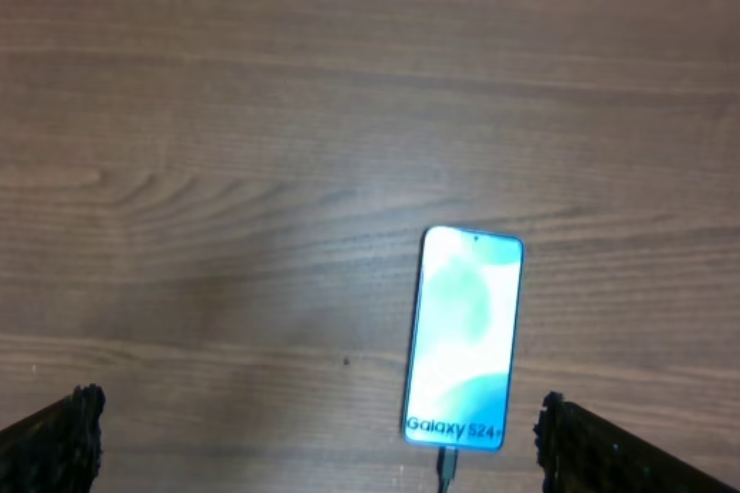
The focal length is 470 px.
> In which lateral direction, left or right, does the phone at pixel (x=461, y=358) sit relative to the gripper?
right
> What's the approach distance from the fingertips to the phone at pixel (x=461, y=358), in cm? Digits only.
19.9
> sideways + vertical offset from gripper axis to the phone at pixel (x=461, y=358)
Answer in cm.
right: 9.9, then down: 14.1
